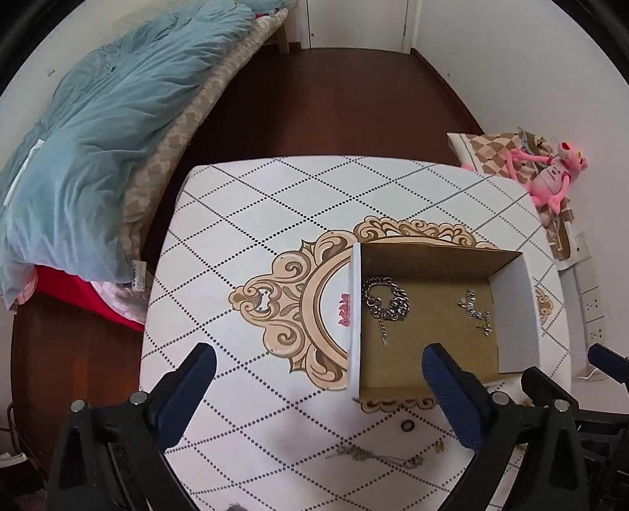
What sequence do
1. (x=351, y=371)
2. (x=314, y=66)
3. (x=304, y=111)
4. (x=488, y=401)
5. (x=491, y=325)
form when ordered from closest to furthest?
1. (x=488, y=401)
2. (x=351, y=371)
3. (x=491, y=325)
4. (x=304, y=111)
5. (x=314, y=66)

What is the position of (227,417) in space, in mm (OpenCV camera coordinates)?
(-88, 160, 203)

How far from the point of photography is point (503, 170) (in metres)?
0.616

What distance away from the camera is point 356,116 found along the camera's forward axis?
1095 mm

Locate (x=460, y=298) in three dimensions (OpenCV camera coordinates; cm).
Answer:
(16.2, 4.5, 24.2)

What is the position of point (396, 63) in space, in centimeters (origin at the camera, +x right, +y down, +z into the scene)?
(62.4, -150.0, 145.4)

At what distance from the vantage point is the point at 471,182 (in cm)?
31.6

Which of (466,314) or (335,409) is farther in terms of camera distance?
(466,314)

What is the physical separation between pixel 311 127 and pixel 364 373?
1106 millimetres

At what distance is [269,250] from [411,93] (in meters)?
1.508

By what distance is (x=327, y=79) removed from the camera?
130.1 cm

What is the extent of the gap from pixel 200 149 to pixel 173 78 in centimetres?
71.0

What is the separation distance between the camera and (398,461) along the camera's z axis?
175 millimetres

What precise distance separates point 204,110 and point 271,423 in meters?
0.659

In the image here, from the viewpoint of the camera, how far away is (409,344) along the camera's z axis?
227mm

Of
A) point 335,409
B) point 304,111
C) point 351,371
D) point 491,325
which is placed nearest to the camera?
point 351,371

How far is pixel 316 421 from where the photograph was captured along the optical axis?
201 mm

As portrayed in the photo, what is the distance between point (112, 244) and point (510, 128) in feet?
4.289

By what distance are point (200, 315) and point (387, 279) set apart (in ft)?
0.678

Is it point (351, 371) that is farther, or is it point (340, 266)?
point (340, 266)

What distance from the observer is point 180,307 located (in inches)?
10.09

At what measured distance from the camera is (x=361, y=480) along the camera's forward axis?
16.9 cm
